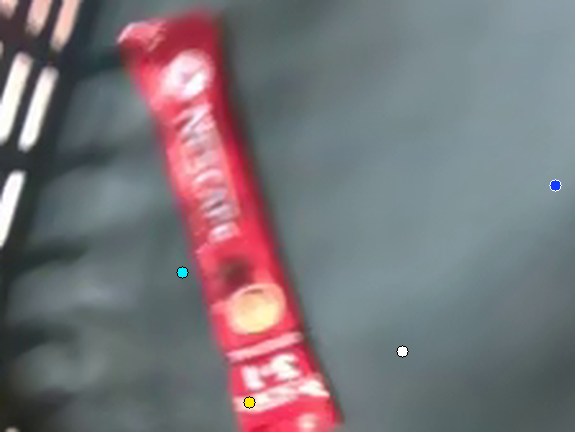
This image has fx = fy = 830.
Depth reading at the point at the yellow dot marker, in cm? ~29.3 centimetres
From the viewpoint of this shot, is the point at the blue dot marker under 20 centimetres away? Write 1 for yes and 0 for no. 0
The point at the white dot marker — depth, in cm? ~30.2 centimetres
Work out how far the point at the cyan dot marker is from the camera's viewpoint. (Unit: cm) ~29.8 centimetres
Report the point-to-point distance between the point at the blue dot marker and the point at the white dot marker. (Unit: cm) ~8.3 centimetres
